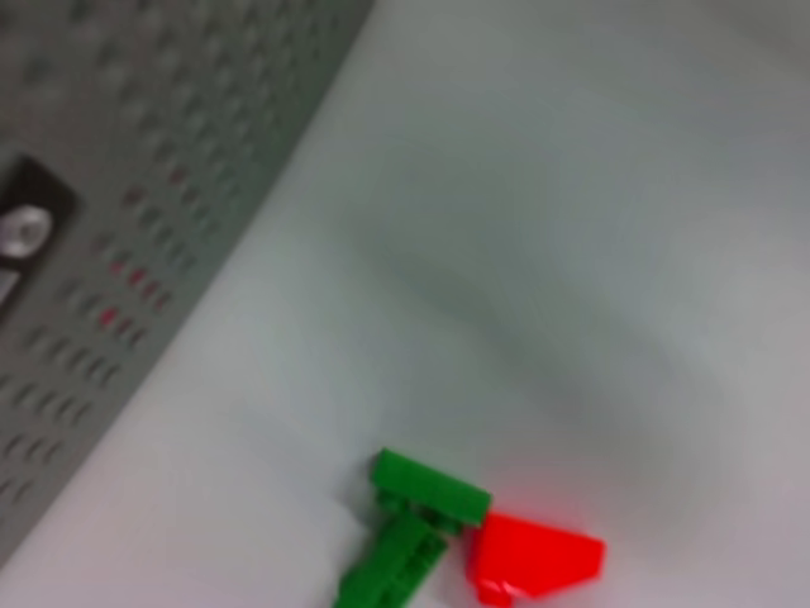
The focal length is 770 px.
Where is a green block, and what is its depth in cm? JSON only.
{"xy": [413, 532], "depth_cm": 20.0}
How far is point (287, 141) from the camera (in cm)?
20.9
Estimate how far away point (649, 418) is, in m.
0.224
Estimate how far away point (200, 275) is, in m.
0.197
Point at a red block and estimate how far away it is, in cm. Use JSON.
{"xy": [537, 564], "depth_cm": 19.9}
